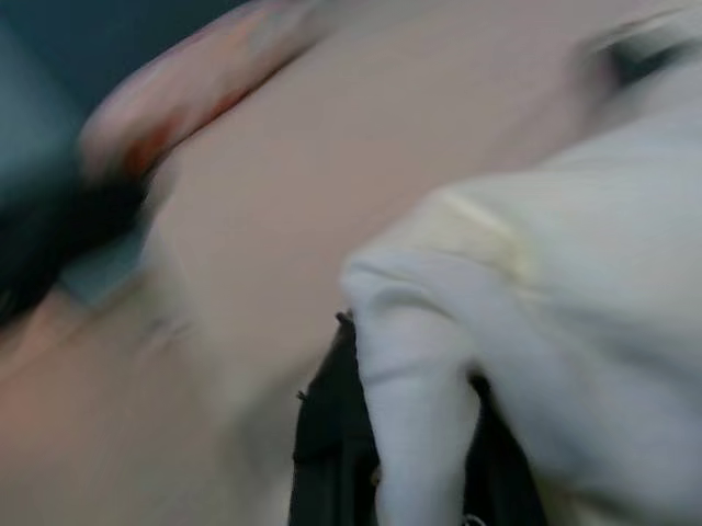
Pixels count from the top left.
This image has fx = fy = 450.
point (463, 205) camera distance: 8.8 centimeters
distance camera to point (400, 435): 6.2 centimeters
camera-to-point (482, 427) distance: 6.2 centimeters
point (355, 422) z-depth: 6.4 centimeters
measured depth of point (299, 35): 99.7 centimeters
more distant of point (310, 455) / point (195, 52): point (195, 52)
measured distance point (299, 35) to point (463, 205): 104.0 centimeters
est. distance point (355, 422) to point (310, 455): 0.8 centimeters
